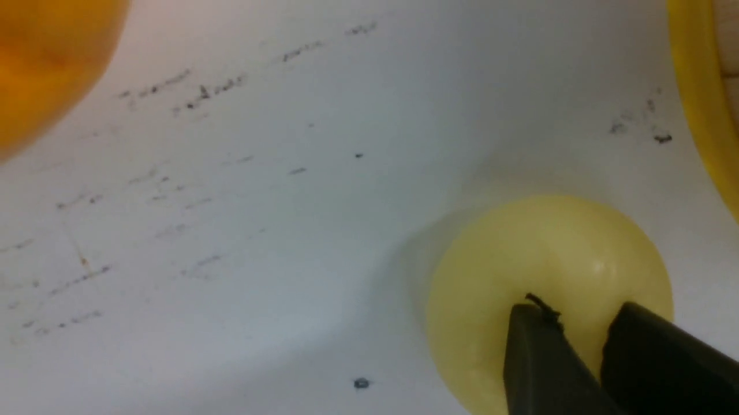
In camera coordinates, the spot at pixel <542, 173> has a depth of 14 cm.
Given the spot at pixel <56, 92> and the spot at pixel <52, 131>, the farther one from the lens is the spot at pixel <52, 131>.
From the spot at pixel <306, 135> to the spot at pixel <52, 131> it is 6 cm.
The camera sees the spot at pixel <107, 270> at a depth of 14 cm.
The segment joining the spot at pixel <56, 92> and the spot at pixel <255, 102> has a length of 5 cm.
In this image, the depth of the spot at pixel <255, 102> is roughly 13 cm.
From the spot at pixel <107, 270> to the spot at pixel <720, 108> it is 16 cm.
